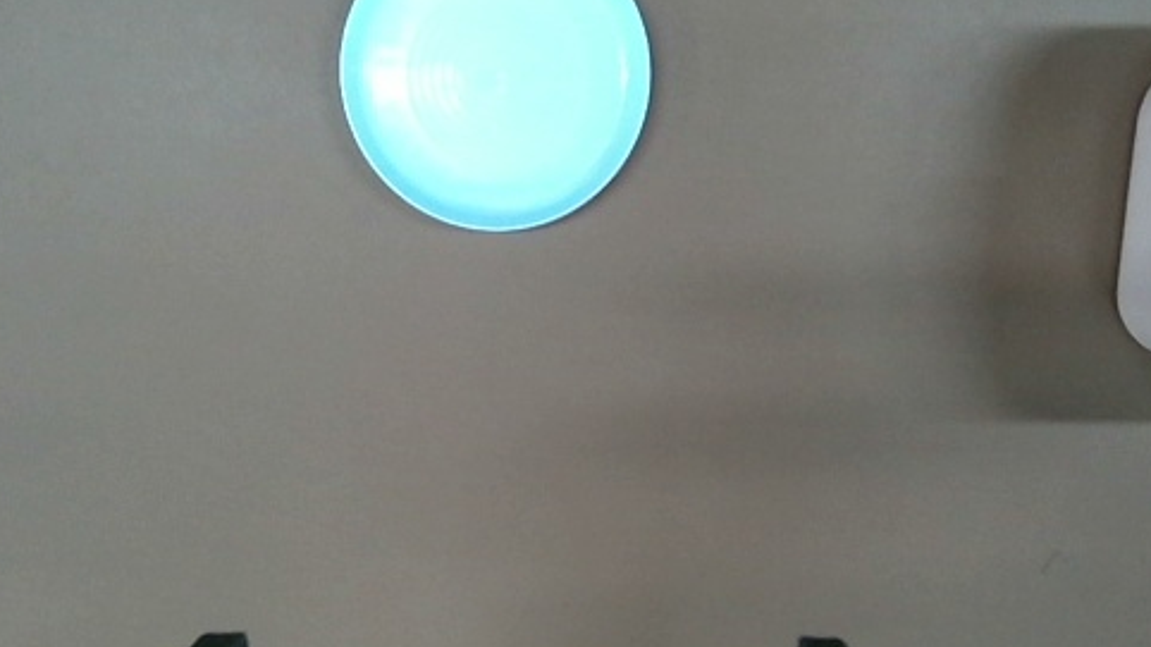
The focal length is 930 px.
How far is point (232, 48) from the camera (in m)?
0.560
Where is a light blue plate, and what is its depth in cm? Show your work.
Location: (495, 60)
Edge pixels: (340, 71), (650, 71)
Span in pixels = 650 - 340 = 310 px
True span: about 18.6 cm
Distance from the camera = focal length * true span / span in pixels = 930 * 18.6 / 310 = 55.8 cm
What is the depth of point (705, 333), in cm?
60.5
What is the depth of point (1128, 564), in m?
0.649
